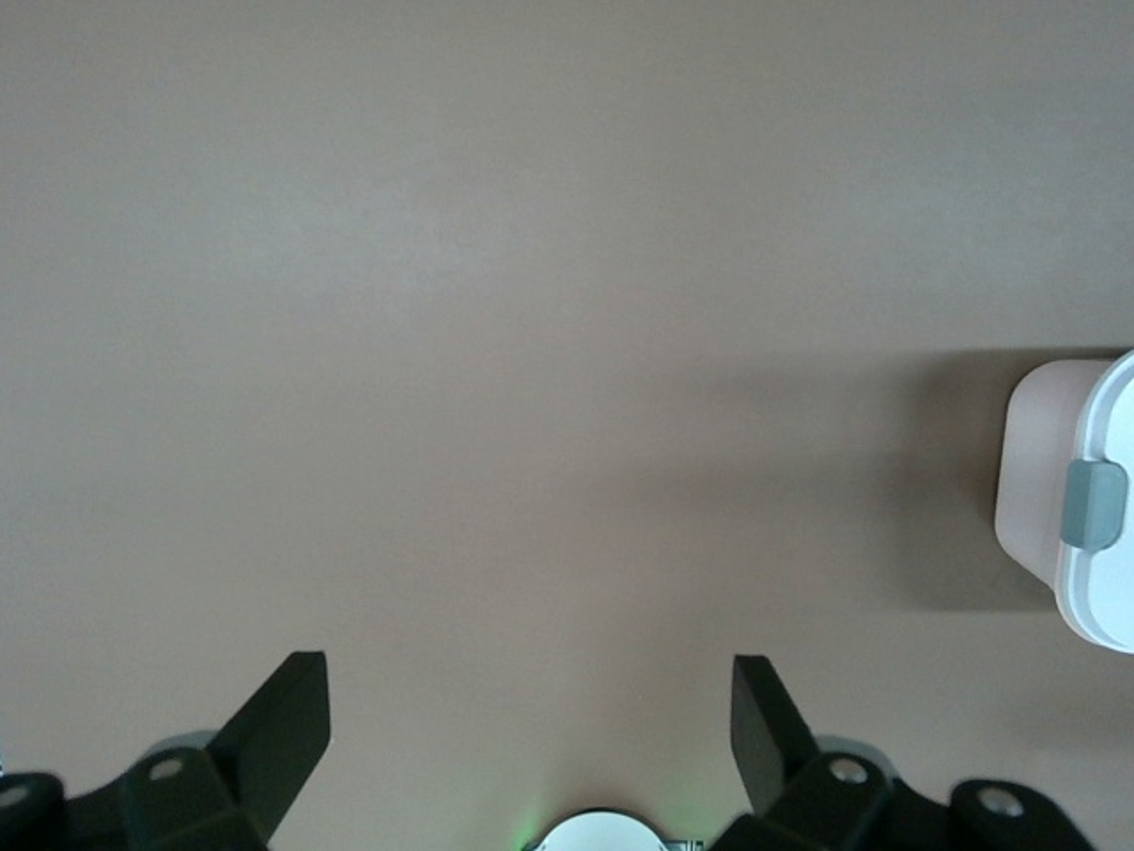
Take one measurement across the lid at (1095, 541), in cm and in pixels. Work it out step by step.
Actual span ~ 19.9 cm
Opposite edges: (1095, 385), (1095, 642)
Span in the image = 642 - 385 = 257 px
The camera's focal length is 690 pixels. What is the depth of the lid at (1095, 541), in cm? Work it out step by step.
Distance = focal length * actual span / span in the image = 690 * 19.9 / 257 = 53.4 cm
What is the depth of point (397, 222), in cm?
61.6
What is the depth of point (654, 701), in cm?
70.5
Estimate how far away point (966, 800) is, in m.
0.097
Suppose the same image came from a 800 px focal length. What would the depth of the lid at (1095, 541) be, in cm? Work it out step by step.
Distance = focal length * actual span / span in the image = 800 * 19.9 / 257 = 61.9 cm
